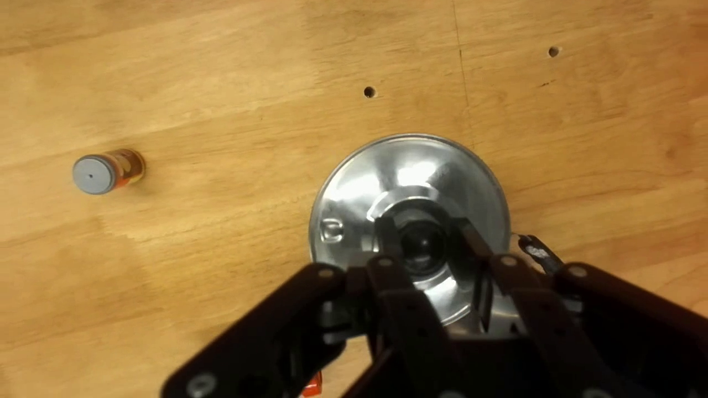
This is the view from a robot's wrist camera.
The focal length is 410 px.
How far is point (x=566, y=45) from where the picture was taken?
About 33.9 cm
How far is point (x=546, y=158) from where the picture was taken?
About 36.1 cm
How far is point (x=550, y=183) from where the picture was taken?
About 36.7 cm
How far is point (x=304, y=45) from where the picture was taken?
About 32.2 cm
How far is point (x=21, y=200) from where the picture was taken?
About 33.2 cm
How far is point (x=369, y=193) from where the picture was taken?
About 18.0 cm
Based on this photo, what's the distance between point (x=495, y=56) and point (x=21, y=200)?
About 40.7 cm
